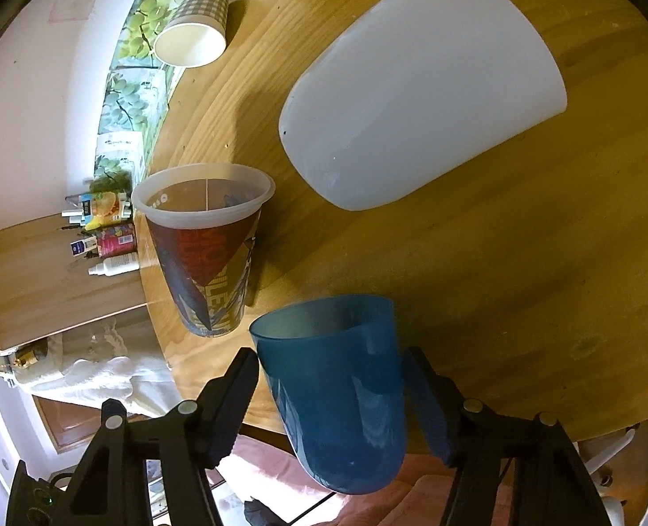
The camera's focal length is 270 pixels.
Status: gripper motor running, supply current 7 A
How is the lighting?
Bright indoor light with soft shadows.

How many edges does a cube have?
A cube has 12 edges.

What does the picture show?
A black gripper is positioned around a blue cup at a wooden table that also holds a printed plastic cup, a patterned cup and a large smooth white object.

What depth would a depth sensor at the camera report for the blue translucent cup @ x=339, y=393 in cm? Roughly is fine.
10 cm

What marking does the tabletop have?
The tabletop has a visible wood grain.

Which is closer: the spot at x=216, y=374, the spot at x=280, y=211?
The spot at x=280, y=211

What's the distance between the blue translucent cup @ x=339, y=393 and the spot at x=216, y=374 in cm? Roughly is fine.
28 cm

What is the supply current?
The supply current is 7 A.

